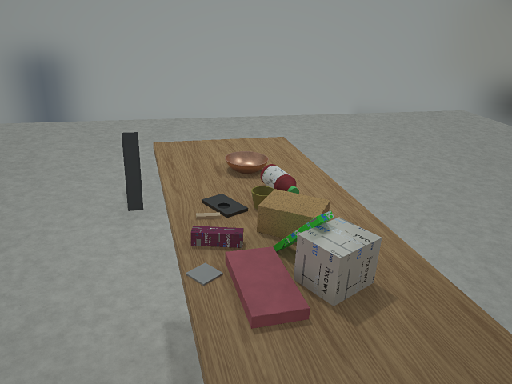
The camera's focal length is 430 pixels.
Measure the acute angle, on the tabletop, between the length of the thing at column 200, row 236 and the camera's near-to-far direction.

90 deg

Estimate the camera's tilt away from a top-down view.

66 deg

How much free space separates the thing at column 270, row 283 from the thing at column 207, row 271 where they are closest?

14 mm

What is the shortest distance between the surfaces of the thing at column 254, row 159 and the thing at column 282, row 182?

60 mm

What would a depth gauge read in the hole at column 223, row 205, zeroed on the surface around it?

7 mm

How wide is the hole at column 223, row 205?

35 mm

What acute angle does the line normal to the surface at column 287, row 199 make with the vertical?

0 deg

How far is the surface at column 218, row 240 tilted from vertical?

0 deg

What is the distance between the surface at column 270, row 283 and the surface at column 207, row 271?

140 mm

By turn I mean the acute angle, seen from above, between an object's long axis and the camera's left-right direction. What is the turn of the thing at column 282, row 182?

65 deg

